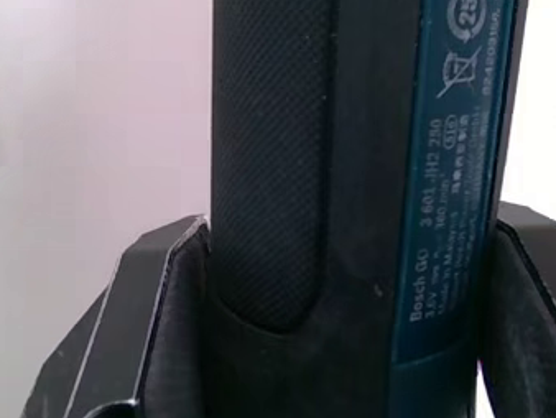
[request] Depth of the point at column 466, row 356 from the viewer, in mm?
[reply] Approx. 80 millimeters.
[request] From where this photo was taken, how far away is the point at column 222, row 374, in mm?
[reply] Approx. 83 millimeters.
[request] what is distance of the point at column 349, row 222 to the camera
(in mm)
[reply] Approx. 70 millimeters.
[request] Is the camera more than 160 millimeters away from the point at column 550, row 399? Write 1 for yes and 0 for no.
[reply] 0
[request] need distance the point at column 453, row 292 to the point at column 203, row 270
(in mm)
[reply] Approx. 33 millimeters.
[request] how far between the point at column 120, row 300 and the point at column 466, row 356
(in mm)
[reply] Approx. 42 millimeters.
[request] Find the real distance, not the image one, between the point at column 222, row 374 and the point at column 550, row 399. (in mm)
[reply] Approx. 39 millimeters.
